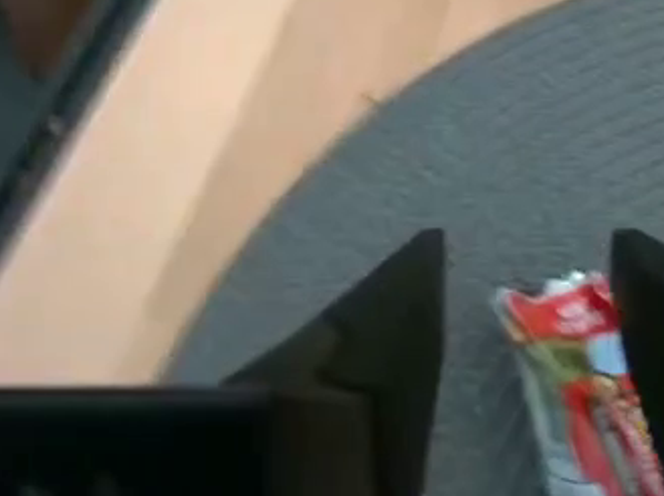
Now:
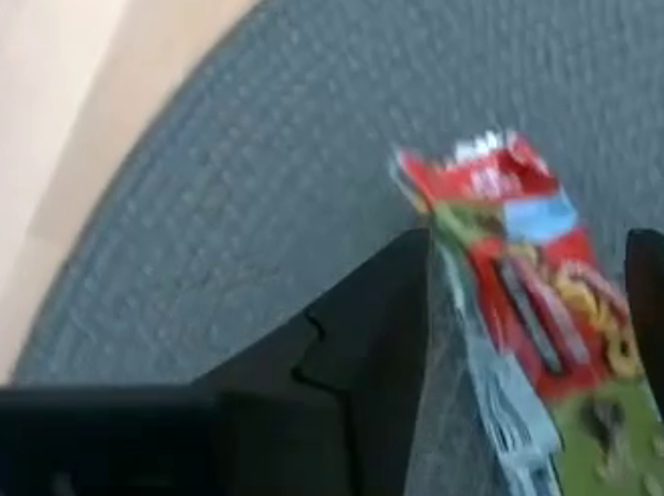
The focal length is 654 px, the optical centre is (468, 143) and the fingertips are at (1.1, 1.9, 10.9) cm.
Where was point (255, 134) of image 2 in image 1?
[357, 239]
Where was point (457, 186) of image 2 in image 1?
[547, 317]
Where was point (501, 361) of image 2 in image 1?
[583, 487]
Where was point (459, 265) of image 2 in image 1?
[544, 391]
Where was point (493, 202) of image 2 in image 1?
[580, 336]
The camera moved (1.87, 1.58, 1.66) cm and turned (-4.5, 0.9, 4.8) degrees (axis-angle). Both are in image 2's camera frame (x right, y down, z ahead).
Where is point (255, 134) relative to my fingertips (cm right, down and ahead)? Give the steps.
In image 1: (357, 239)
Lens distortion: small
Without the rotation = (357, 239) rotated by (4.5, -0.9, -4.8) degrees = (354, 197)
Parallax in x = 354 − 255 = 99 px
Pixels from centre = 354 − 468 = -114 px
Depth = (focal length × move right − pixels from centre × move ahead) / parallax = (654 × 1.87 − (-114) × 1.66) / 99 = (1222.98 − (-189.24)) / 99 = 1412.22 / 99 = 14.3 cm
Right of the camera = (x − centre x) × depth / focal length = (255 − 468) × 14.3 / 654 = -4.7 cm
Down from the camera = (y − centre y) × depth / focal length = (134 − 143) × 14.3 / 654 = -0.2 cm
From the fingertips = (right, down, depth) − fingertips = (-4.7, -0.2, 14.3) − (1.1, 1.9, 10.9) = (-5.8, -2.1, 3.4) cm
If I closed now, would that point be between the fingertips? no
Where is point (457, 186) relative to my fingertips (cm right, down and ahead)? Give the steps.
In image 1: (547, 317)
Lens distortion: small
Without the rotation = (547, 317) rotated by (4.5, -0.9, -4.8) degrees = (547, 256)
Parallax in x = 547 − 457 = 90 px
Pixels from centre = 547 − 468 = 79 px
Depth = (focal length × move right − pixels from centre × move ahead) / parallax = (654 × 1.87 − 79 × 1.66) / 90 = (1222.98 − 131.14) / 90 = 1091.84 / 90 = 12.1 cm
Right of the camera = (x − centre x) × depth / focal length = (457 − 468) × 12.1 / 654 = -0.2 cm
Down from the camera = (y − centre y) × depth / focal length = (186 − 143) × 12.1 / 654 = 0.8 cm
From the fingertips = (right, down, depth) − fingertips = (-0.2, 0.8, 12.1) − (1.1, 1.9, 10.9) = (-1.3, -1.1, 1.2) cm
If I closed now, would that point be between the fingertips? maybe
